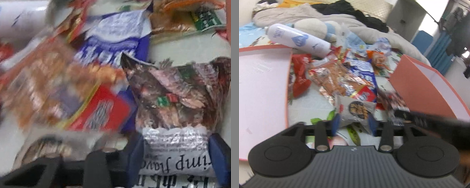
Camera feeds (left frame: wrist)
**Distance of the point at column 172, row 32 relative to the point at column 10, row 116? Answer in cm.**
23 cm.

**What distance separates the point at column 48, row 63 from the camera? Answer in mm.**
299 mm.

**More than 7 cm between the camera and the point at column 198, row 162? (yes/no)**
Yes.

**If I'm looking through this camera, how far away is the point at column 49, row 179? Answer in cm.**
8 cm.

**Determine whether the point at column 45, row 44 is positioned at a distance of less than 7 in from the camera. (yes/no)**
No.

